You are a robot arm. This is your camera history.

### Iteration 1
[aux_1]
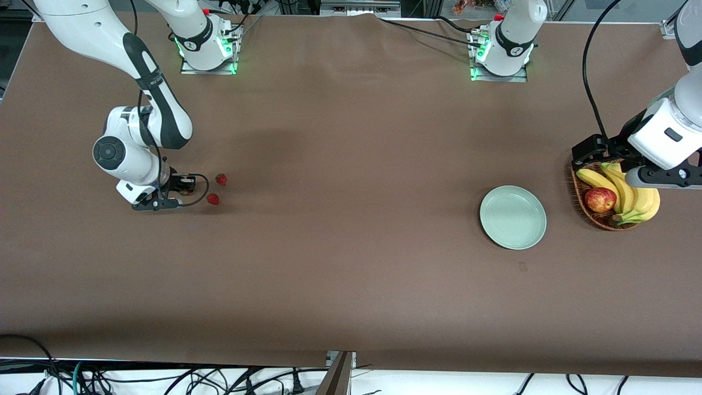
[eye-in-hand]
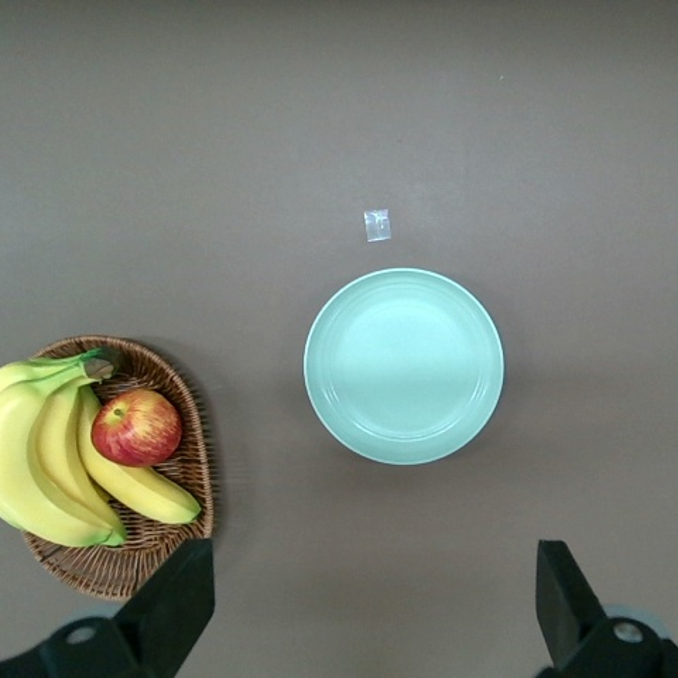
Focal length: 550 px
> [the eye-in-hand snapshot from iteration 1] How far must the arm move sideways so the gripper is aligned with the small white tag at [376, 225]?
Left: 1 inch.

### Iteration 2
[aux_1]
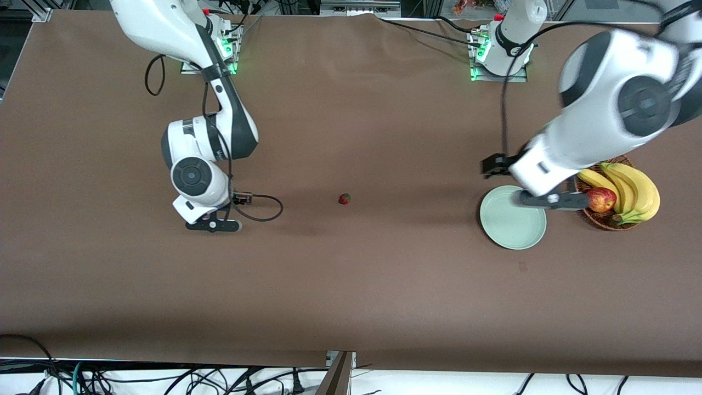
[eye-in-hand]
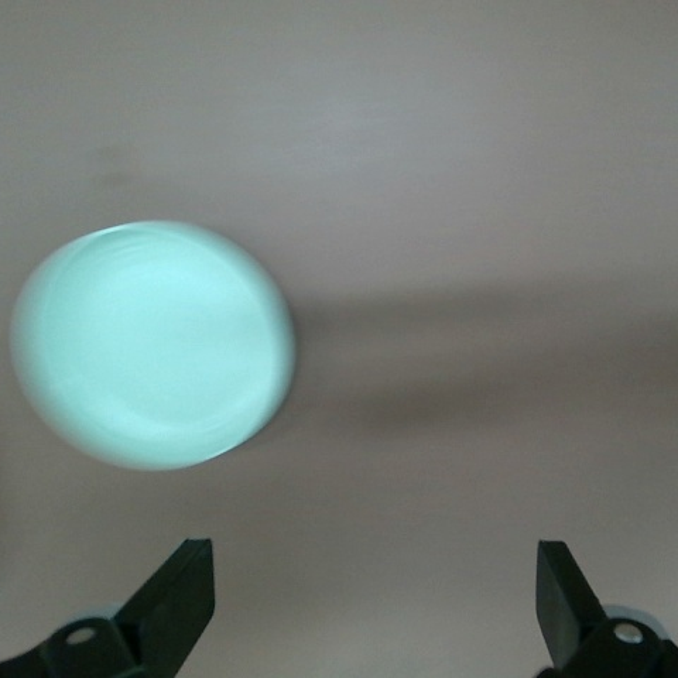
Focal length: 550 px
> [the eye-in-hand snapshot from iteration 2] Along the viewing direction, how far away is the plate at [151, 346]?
18 inches.
